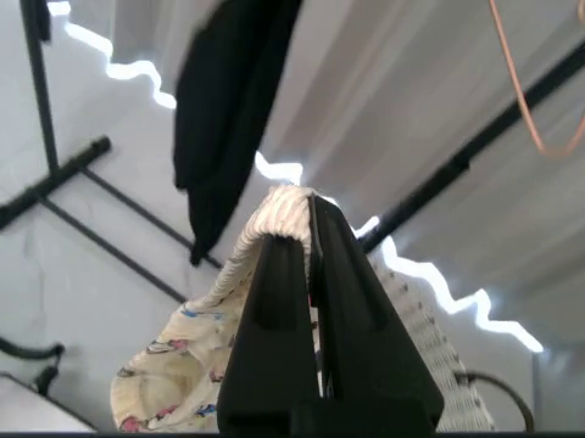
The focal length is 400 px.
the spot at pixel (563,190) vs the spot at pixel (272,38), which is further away Probably the spot at pixel (563,190).
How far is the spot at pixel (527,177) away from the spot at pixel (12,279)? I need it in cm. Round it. Around 131 cm.
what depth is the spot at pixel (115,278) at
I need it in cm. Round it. It's 98 cm away.
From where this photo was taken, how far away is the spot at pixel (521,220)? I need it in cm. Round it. 117 cm, roughly.
